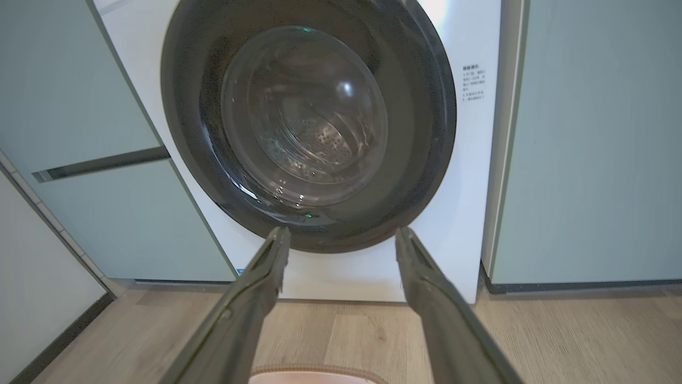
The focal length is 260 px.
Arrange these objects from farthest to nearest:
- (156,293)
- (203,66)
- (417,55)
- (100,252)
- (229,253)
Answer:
(156,293) → (100,252) → (229,253) → (203,66) → (417,55)

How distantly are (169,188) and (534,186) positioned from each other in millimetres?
755

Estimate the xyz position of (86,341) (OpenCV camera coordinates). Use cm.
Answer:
(-80.3, 48.0, 79.4)

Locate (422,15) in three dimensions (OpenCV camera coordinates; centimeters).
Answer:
(10.9, -22.6, 33.4)

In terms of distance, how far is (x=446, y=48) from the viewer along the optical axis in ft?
1.197

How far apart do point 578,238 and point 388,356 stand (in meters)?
0.457

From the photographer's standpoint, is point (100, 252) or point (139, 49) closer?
point (139, 49)

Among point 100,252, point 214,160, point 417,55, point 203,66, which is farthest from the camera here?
point 100,252

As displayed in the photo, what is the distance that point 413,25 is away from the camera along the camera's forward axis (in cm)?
33.7

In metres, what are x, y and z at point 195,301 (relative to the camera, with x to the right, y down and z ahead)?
(-0.464, 0.358, 0.847)

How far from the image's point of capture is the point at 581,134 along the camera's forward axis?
0.403 m

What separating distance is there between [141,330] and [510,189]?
106.0cm

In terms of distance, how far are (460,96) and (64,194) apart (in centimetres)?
101.3

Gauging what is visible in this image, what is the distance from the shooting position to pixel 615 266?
1.683ft

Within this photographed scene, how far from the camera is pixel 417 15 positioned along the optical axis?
1.093 ft

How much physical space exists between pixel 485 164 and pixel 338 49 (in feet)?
0.993

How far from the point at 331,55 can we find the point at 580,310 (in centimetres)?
76.0

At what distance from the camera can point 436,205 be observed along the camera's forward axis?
0.492 meters

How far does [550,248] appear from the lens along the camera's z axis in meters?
0.516

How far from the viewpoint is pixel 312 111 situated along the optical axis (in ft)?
1.535

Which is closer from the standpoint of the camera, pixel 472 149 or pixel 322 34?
pixel 322 34

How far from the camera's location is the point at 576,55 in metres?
0.353

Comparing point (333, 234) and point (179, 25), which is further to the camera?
point (333, 234)
